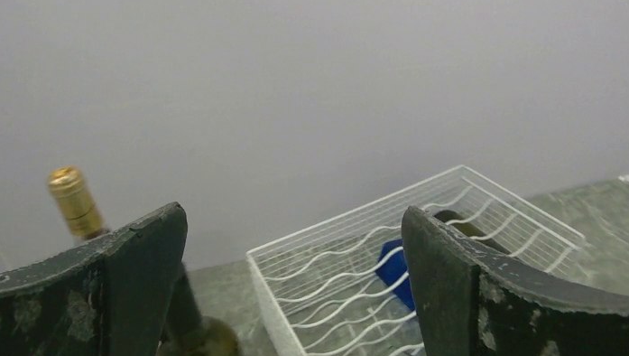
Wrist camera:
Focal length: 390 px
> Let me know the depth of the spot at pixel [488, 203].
Roughly 59.2 centimetres.
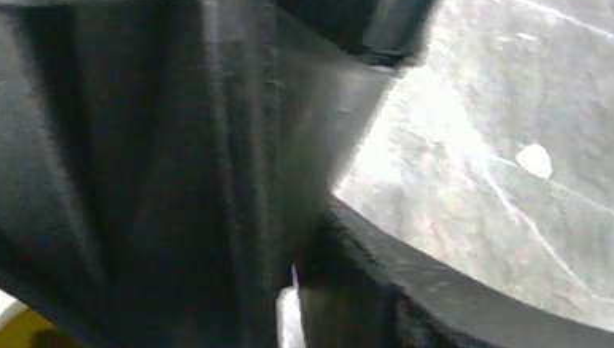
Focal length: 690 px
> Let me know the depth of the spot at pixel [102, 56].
Roughly 7.4 centimetres.
